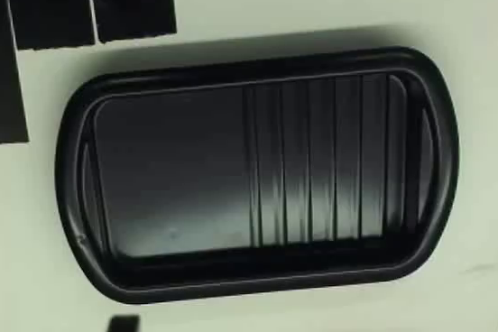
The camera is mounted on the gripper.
Q1. Can u tell how long the black tray located at (258,172) is
No need to be exact. Write numbers in words.
A1. ten inches

Q2. Check whether the black tray located at (258,172) measures more than 13 inches from side to side. Answer yes or no.
A2. no

